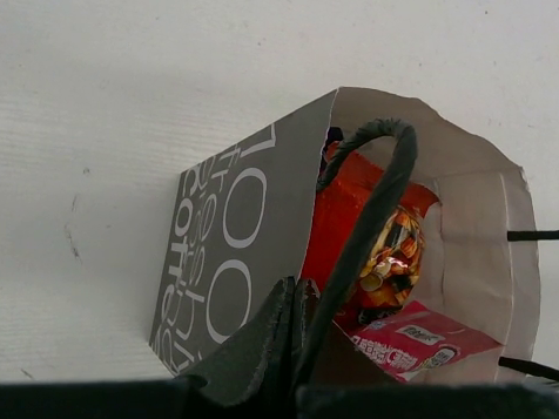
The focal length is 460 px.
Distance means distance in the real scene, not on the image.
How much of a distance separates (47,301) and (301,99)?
0.24 m

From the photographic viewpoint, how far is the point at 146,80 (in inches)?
13.35

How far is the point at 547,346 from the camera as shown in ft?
1.58

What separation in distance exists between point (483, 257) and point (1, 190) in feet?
0.95

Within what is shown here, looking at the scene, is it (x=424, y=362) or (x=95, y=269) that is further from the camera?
(x=95, y=269)

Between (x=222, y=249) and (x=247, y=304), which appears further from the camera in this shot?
(x=222, y=249)

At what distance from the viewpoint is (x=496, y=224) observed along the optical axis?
0.648 feet

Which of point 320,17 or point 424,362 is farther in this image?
point 320,17

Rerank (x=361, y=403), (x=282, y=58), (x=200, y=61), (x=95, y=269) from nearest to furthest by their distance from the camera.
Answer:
(x=361, y=403) → (x=95, y=269) → (x=200, y=61) → (x=282, y=58)

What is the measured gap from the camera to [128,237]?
331 millimetres

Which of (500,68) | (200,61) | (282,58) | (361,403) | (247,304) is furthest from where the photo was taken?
(500,68)

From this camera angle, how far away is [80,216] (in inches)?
12.64

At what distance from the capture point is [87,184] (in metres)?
0.32

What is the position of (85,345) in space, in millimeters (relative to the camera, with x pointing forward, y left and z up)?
(320, 130, -91)

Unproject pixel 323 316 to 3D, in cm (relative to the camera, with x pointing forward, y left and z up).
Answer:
(10.5, -1.0, -2.4)

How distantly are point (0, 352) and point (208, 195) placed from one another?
6.97 inches

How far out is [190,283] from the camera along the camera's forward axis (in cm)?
24.7

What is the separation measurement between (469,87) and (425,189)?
28.7 cm

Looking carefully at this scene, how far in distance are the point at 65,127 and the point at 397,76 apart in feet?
0.92

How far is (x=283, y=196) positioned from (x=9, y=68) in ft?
0.80

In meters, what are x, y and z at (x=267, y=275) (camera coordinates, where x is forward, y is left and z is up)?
(0.160, 0.004, -0.023)

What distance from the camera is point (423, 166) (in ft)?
0.69

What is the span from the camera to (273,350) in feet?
0.30
